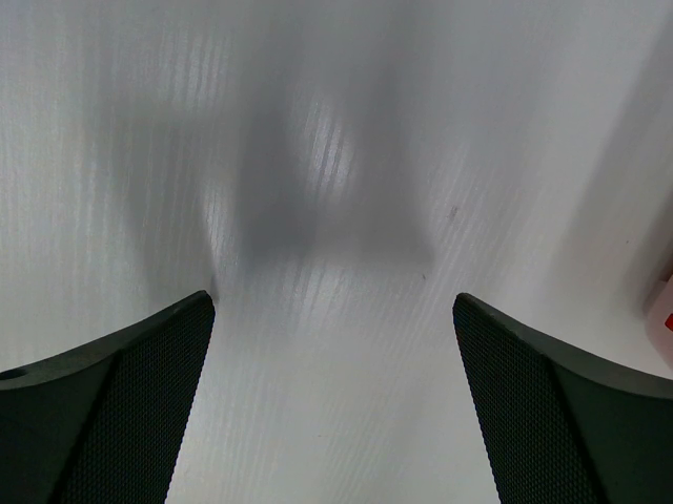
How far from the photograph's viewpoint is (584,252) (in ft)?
0.572

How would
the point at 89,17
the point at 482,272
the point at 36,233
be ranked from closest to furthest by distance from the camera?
the point at 89,17, the point at 36,233, the point at 482,272

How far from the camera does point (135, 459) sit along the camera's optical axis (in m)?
0.094

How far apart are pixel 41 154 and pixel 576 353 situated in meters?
0.154

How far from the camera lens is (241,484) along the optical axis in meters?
0.200

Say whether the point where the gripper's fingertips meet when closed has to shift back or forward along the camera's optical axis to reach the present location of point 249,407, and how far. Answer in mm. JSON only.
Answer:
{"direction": "forward", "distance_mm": 30}

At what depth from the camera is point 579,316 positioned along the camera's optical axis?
0.191 meters

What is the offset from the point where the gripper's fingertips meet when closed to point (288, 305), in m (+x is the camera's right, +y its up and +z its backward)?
(-0.016, -0.003, -0.011)

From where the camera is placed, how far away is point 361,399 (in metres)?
0.189

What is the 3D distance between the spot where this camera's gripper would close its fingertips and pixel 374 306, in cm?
2.6

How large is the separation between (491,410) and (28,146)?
154mm

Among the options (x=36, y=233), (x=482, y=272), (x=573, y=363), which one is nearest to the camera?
(x=573, y=363)

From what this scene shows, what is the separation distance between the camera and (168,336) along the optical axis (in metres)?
0.112

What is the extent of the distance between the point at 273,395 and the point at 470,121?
0.136 meters

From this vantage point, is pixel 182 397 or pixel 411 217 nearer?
pixel 182 397

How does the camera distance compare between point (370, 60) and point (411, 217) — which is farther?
point (411, 217)

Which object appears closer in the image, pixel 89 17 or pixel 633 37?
pixel 89 17

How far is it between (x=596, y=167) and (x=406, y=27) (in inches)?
3.66

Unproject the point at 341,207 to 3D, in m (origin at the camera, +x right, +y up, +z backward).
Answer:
(0.001, 0.016, -0.146)

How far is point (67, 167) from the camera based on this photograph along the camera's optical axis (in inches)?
4.91

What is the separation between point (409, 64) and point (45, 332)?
0.514ft

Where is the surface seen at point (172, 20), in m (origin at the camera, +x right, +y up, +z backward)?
(-0.046, 0.064, -0.113)

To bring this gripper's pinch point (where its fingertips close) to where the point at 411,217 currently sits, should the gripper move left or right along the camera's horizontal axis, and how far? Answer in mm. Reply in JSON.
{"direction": "right", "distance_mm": 30}

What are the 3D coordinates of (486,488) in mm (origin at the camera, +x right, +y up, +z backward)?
(87, -139, -238)

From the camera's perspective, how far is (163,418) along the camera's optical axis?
10.9 centimetres

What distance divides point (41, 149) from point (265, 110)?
0.067 meters

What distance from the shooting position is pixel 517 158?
0.492 feet
